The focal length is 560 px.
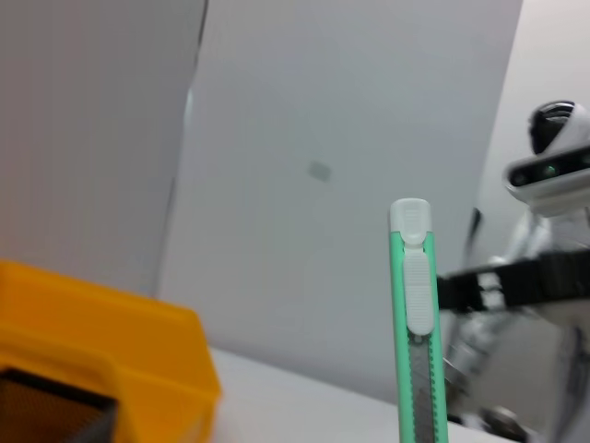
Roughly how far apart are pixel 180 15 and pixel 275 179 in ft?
0.77

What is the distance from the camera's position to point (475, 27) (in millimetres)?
691

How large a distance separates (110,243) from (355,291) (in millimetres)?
312

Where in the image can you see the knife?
(419, 332)

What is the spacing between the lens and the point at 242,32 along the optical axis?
29.17 inches

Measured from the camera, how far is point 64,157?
54.6 cm

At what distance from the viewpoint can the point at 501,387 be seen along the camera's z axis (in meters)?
2.31

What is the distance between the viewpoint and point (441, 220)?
0.71 meters

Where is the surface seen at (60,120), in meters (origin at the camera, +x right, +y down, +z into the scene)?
(-0.213, -0.096, 0.529)

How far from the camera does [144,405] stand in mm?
459

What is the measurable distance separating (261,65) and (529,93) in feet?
5.79

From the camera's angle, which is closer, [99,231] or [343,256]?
[99,231]

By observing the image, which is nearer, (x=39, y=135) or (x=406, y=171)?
(x=39, y=135)

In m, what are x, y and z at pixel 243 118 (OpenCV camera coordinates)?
(-0.059, -0.140, 0.747)

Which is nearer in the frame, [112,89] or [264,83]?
[112,89]

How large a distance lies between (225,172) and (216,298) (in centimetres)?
17.3

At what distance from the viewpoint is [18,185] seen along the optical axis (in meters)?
0.50

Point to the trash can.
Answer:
(101, 360)

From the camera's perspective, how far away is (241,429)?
538mm
